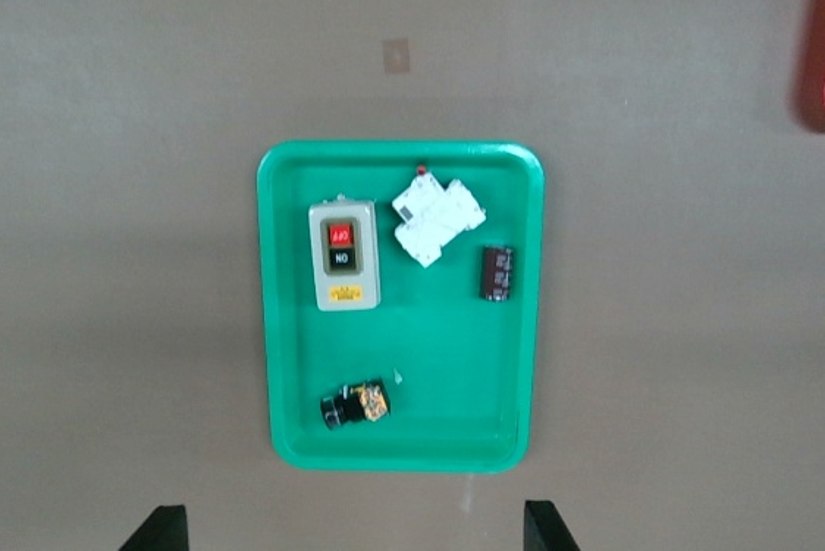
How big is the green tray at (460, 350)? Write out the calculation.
Physical size ≈ 33.0 cm
Edges: (400, 141), (400, 470)
Size in pixels = 470 − 141 = 329 px
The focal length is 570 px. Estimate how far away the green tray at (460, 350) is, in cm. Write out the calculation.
Distance from the camera = focal length × physical size / size in pixels = 570 × 33.0 / 329 = 57.2 cm
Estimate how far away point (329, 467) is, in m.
0.595
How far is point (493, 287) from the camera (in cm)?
54.3
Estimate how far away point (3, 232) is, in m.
0.577
